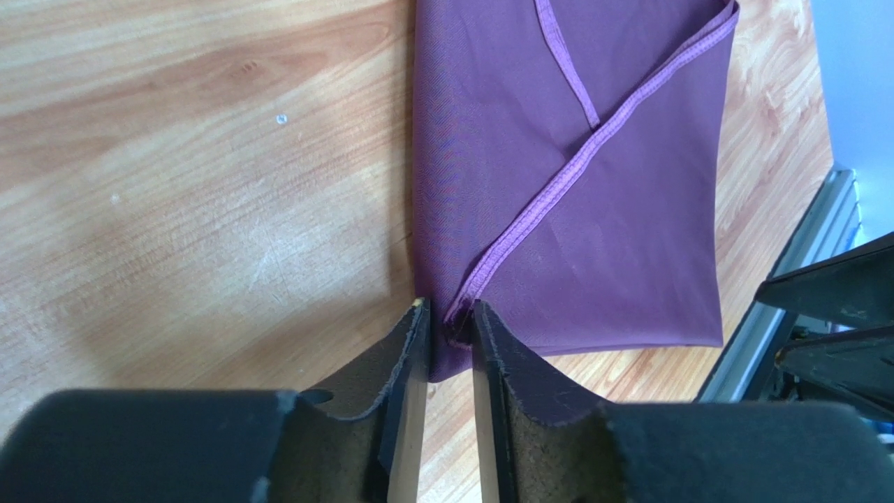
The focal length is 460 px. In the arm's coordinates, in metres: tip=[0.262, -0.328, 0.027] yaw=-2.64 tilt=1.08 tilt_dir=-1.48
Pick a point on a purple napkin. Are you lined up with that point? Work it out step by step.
Purple napkin: at (569, 89)
Where the gripper would land if it went straight down: (425, 311)
Error right in the picture ≈ 0.074 m
Error up in the picture ≈ 0.100 m
Picture right, in the arm's axes = (cos(yaw), sin(yaw)) = (cos(-2.64), sin(-2.64)) = (-0.877, -0.481)
Picture up, in the arm's axes = (-sin(yaw), cos(yaw)) = (0.481, -0.877)
Move = error right · picture right + error up · picture up = 0.074 · (-0.877, -0.481) + 0.100 · (0.481, -0.877) = (-0.017, -0.123) m
New position = tip + move = (0.262, -0.328) + (-0.017, -0.123) = (0.245, -0.451) m
Length of the move = √((-0.017)² + (-0.123)²) = 0.124 m
Lined up (within 0.02 m)? 0.124 ≥ 0.02, so no
